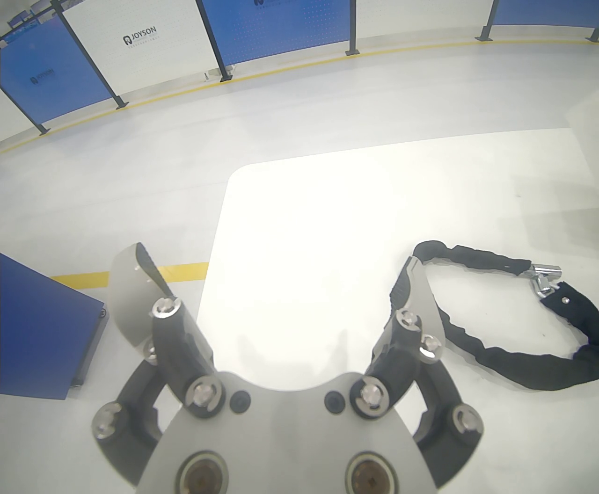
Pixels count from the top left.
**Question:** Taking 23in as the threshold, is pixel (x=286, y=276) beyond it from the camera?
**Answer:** No

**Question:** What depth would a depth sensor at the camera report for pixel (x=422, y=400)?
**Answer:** Roughly 8.6in

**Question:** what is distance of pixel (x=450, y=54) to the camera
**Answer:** Roughly 78.5in

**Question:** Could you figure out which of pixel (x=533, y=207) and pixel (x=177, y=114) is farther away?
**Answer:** Pixel (x=177, y=114)

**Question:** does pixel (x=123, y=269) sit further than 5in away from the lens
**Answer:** No

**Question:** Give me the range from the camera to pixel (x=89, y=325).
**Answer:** Roughly 36.7in

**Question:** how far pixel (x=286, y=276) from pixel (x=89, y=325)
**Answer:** Roughly 43.5in

